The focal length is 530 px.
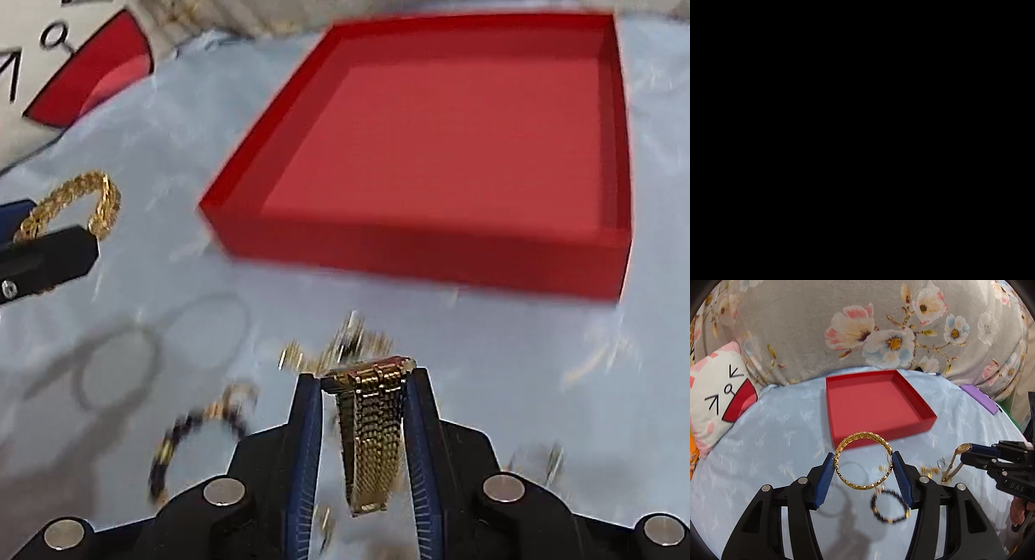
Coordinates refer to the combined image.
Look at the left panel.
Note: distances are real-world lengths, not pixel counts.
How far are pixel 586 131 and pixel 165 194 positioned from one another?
33.3 cm

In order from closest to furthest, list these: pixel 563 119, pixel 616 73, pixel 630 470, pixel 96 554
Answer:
pixel 96 554, pixel 630 470, pixel 616 73, pixel 563 119

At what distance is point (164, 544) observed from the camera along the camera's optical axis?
0.066 metres

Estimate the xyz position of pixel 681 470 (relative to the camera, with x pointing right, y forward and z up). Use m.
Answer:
(0.142, 0.180, -0.083)

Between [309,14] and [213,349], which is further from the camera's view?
[309,14]

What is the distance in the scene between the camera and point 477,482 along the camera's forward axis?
83mm

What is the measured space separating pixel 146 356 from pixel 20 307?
15.3cm

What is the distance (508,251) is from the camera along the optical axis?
0.242 meters

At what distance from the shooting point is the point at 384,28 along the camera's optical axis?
1.382 ft

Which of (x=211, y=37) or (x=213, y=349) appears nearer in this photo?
(x=213, y=349)

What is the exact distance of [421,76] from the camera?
0.423m

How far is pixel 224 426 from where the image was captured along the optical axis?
9.94 inches

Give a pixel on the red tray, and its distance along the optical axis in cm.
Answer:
(411, 251), 26.7 cm

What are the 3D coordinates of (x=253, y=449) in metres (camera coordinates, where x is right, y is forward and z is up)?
(-0.017, 0.095, -0.032)

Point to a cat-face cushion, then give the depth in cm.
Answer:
[21, 72], 51.5 cm

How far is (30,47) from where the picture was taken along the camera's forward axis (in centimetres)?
51.2

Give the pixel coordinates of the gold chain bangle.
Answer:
[80,205]

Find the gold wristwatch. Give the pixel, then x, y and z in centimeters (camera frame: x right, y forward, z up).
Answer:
(371, 428), at (0.6, 12.5, -3.6)

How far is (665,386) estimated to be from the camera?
0.688ft

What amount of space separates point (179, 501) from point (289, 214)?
0.707 feet

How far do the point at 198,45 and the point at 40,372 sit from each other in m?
0.514
